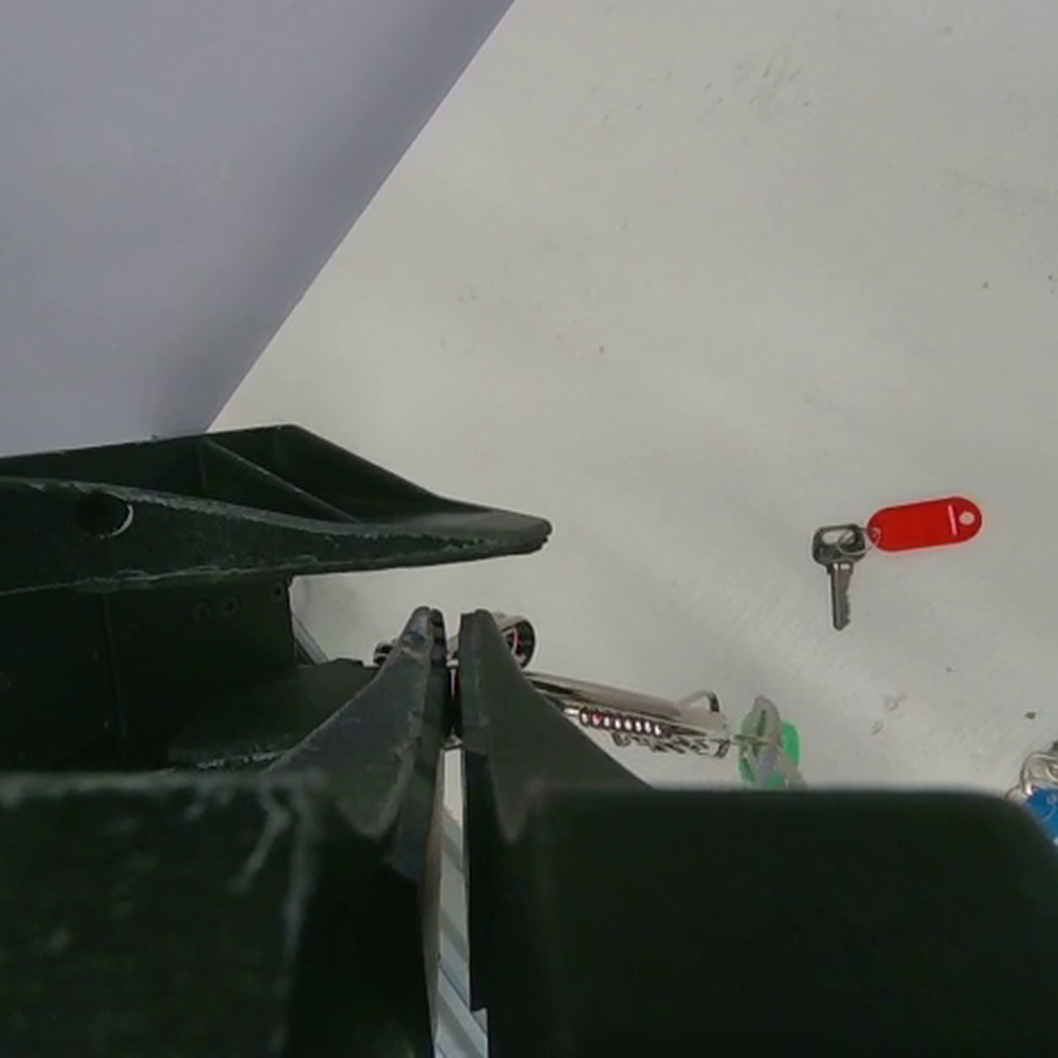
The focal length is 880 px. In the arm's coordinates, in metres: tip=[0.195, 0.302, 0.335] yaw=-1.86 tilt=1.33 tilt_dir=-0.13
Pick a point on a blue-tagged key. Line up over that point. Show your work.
Blue-tagged key: at (1056, 782)
Spot straight below the gripper: (847, 792)
Offset right in the image ≈ 0.081 m
Offset up in the image ≈ -0.001 m
Image right, in the arm's axes = (cos(yaw), sin(yaw)) = (cos(-1.86), sin(-1.86)) = (-0.285, -0.958)
Image up, in the arm's axes = (-sin(yaw), cos(yaw)) = (0.958, -0.285)
Move = offset right * image right + offset up * image up = 0.081 * (-0.285, -0.958) + (-0.001) * (0.958, -0.285) = (-0.024, -0.077) m
Goal = tip + move = (0.195, 0.302) + (-0.024, -0.077) = (0.171, 0.225) m
Distance to move = sqrt((-0.024)^2 + (-0.077)^2) = 0.081 m
Already lined up (within 0.02 m)? 0.081 >= 0.02, so no
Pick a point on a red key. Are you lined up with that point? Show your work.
Red key: at (926, 524)
Spot straight below the gripper: (847, 792)
Offset right in the image ≈ 0.054 m
Offset up in the image ≈ 0.118 m
Image right, in the arm's axes = (cos(yaw), sin(yaw)) = (cos(-1.86), sin(-1.86)) = (-0.285, -0.958)
Image up, in the arm's axes = (-sin(yaw), cos(yaw)) = (0.958, -0.285)
Move = offset right * image right + offset up * image up = 0.054 * (-0.285, -0.958) + 0.118 * (0.958, -0.285) = (0.098, -0.085) m
Goal = tip + move = (0.195, 0.302) + (0.098, -0.085) = (0.293, 0.217) m
Distance to move = sqrt(0.098^2 + (-0.085)^2) = 0.130 m
Lined up (within 0.02 m)? 0.130 >= 0.02, so no
